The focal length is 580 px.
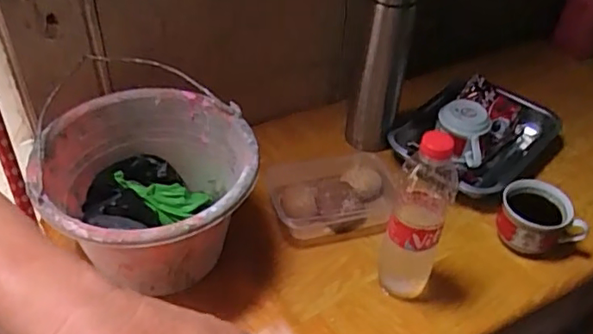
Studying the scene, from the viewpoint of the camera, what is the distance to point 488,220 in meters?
0.812

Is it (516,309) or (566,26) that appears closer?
(516,309)

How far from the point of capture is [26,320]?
0.276m

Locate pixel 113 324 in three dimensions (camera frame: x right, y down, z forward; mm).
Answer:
(-89, 76, 282)

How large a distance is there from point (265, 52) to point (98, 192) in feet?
1.402

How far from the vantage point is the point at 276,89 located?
3.475 ft

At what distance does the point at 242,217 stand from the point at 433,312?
29.2 cm

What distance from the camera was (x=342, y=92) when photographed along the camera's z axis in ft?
3.491

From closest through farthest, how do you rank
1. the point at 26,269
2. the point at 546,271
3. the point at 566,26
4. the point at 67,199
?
the point at 26,269 < the point at 67,199 < the point at 546,271 < the point at 566,26

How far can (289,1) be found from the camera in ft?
3.023

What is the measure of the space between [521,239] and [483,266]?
58mm

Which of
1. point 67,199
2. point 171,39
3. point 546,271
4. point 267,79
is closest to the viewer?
point 67,199

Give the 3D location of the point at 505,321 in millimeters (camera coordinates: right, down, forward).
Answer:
(250, 185, 694)

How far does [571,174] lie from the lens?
2.993 feet

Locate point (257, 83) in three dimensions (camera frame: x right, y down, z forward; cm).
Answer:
(-7.1, -15.2, 104.8)

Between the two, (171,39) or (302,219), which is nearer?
(302,219)

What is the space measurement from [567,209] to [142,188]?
0.560 metres

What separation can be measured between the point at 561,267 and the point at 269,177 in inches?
16.36

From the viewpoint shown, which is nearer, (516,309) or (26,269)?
(26,269)

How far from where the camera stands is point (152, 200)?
720 mm

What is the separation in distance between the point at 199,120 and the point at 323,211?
203 mm

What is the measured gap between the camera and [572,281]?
2.480 feet

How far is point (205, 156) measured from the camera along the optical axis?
768 mm
